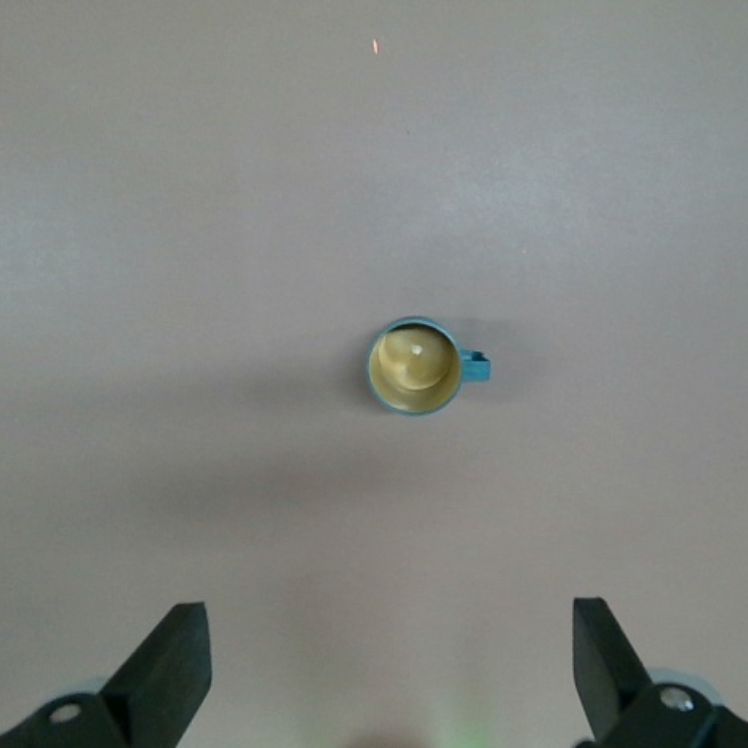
the cup_width (m): 0.092
viewer distance to the small handle (m): 0.580
spatial distance the small handle at column 477, row 366 to the cup at column 419, row 366 (m): 0.057
